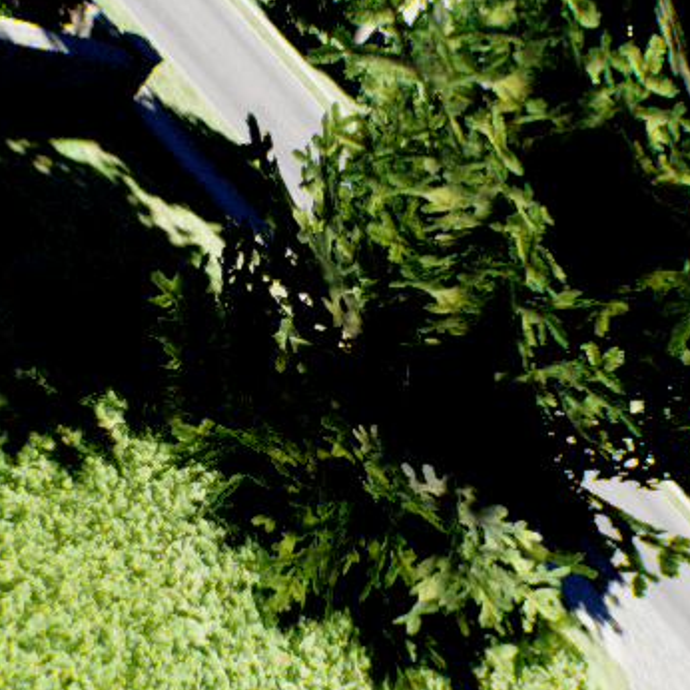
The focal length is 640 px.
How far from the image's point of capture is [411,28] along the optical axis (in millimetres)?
3971

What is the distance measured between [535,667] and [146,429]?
18.4 ft

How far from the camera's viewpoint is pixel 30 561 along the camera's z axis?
3.55 meters

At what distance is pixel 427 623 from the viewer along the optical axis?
6545 millimetres

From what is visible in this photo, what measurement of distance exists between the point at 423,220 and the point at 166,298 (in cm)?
186

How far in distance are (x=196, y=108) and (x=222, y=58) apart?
191 inches

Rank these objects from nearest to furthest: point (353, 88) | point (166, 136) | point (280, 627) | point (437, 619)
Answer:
point (280, 627), point (437, 619), point (166, 136), point (353, 88)

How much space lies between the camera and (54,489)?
13.1ft

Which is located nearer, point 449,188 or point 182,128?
point 449,188

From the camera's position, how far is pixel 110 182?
7367 mm

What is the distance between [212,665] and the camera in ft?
13.6

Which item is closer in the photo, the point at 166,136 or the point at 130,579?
the point at 130,579

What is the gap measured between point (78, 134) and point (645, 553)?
14432 mm

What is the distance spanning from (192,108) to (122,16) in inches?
88.7

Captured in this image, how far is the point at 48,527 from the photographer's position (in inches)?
150

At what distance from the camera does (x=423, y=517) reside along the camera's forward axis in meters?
4.60

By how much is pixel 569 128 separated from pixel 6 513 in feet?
12.9

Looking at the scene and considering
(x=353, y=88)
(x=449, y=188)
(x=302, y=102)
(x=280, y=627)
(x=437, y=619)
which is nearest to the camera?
(x=449, y=188)

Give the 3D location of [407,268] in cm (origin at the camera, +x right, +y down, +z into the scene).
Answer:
(31, -40, 350)

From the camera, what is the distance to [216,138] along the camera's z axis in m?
10.9

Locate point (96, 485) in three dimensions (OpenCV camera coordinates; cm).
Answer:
(-179, 101, 435)

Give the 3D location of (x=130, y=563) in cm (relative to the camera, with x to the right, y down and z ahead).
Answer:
(-149, 150, 417)

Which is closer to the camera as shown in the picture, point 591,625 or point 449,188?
point 449,188
